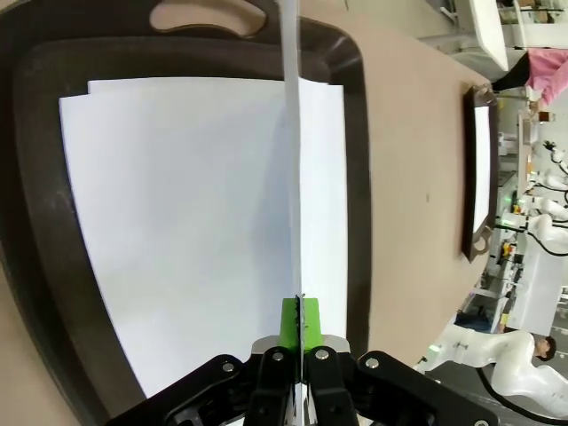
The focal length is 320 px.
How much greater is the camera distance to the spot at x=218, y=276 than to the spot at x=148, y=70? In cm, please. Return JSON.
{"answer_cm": 5.3}

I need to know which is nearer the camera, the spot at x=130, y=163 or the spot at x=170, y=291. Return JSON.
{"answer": "spot at x=130, y=163"}

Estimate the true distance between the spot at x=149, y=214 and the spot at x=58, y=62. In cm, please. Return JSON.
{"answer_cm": 10.6}

